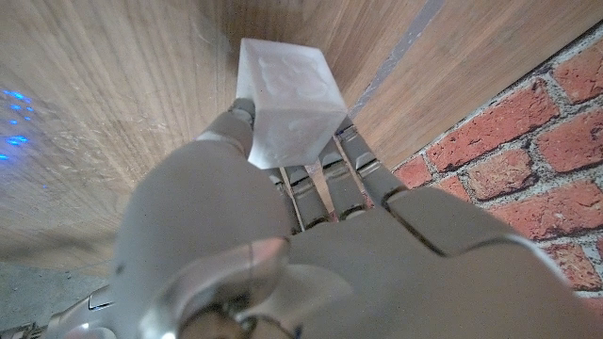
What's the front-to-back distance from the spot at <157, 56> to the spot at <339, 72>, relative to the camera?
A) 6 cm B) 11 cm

A)

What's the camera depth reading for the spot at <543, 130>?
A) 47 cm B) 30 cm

B)

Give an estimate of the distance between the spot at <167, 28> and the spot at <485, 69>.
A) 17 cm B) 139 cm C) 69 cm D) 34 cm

D)

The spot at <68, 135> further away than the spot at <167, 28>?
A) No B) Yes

B)

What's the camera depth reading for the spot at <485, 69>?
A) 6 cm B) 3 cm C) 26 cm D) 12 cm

C)

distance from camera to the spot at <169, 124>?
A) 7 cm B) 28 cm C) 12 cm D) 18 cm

D)

